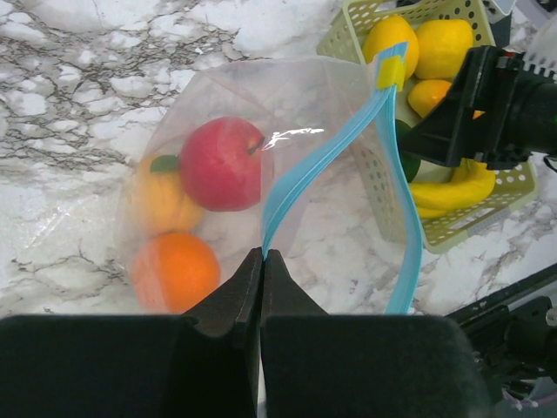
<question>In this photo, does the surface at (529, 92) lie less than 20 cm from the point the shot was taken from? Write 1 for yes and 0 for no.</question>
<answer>0</answer>
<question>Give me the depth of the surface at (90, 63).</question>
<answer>The surface at (90, 63) sits about 33.7 cm away.</answer>
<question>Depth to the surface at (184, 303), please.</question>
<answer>About 28.2 cm from the camera.</answer>
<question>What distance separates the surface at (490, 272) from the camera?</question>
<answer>Approximately 52.5 cm.</answer>
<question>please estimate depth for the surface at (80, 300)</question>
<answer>About 32.4 cm from the camera.</answer>
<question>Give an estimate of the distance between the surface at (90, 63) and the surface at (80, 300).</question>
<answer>Around 23.3 cm, point to point.</answer>
